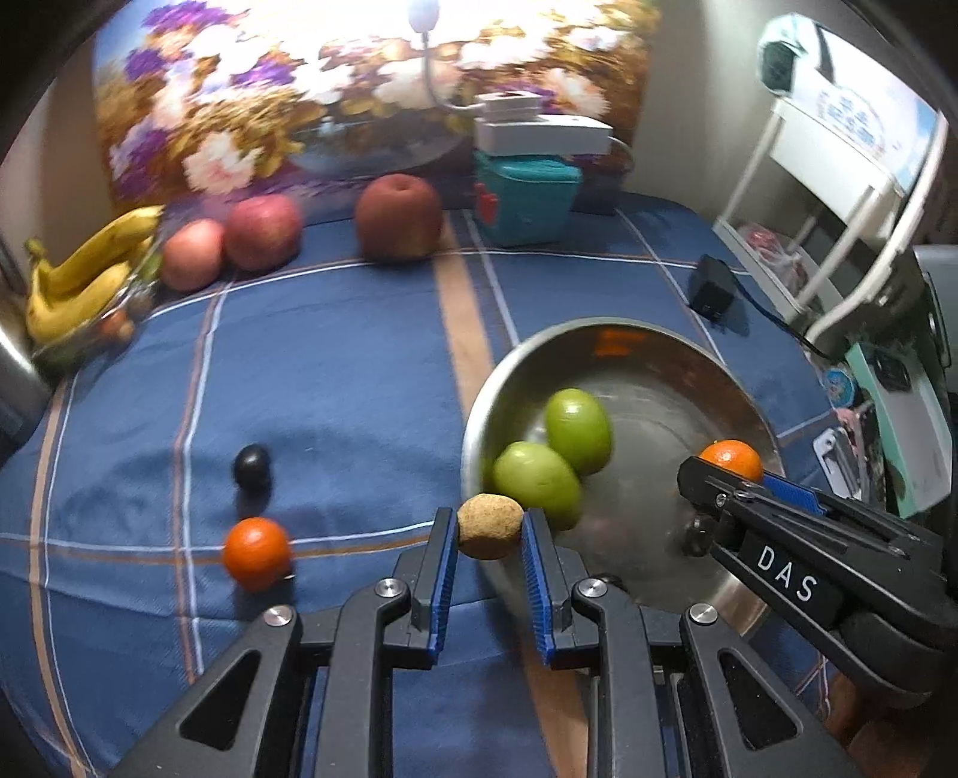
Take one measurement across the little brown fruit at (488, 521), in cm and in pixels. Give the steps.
Physical size: about 2.3 cm
Edge pixels: (484, 560), (492, 494)
Apparent size = sqrt((492 - 484)^2 + (560 - 494)^2) = 66 px
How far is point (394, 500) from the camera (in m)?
0.190
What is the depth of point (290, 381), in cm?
21.6
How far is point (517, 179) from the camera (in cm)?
24.4
